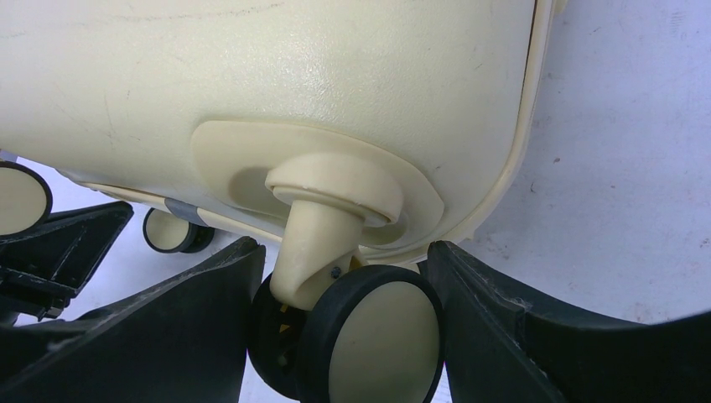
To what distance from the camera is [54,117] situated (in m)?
0.166

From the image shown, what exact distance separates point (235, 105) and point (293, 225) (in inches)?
1.70

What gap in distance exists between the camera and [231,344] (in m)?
0.111

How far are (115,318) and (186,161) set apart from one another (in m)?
0.086

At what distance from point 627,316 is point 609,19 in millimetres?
232

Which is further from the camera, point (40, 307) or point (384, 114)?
point (40, 307)

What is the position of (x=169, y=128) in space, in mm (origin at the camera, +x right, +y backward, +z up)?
(-69, -136, 27)

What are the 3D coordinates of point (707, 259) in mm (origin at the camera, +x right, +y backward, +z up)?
(236, -239, -39)

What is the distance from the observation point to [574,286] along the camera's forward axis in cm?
26.5

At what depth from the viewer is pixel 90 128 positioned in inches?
6.29

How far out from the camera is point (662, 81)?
26.9 centimetres

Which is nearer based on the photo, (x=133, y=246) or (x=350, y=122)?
(x=350, y=122)

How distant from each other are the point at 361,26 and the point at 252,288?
9.3 centimetres

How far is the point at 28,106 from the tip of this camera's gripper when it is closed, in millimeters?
163

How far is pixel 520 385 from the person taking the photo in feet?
0.237

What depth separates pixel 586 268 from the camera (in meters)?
0.264

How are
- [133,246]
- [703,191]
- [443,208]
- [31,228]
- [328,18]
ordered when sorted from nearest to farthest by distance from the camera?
[328,18] < [443,208] < [703,191] < [31,228] < [133,246]

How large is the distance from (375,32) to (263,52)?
0.034m

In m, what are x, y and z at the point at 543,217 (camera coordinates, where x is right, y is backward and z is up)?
(0.149, -0.282, -0.012)

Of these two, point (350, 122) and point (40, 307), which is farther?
point (40, 307)

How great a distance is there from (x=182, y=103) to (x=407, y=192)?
0.084m

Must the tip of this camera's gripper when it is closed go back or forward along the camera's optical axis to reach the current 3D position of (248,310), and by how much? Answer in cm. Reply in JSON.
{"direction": "back", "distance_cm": 2.2}

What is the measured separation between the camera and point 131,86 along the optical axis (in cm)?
13.5

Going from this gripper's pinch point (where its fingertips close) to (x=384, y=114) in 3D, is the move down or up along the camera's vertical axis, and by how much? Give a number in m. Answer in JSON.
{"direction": "up", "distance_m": 0.043}

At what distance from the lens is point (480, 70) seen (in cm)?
10.9

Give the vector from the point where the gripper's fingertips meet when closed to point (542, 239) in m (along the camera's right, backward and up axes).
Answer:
(0.149, -0.130, -0.012)

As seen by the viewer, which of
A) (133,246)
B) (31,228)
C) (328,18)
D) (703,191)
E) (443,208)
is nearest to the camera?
(328,18)
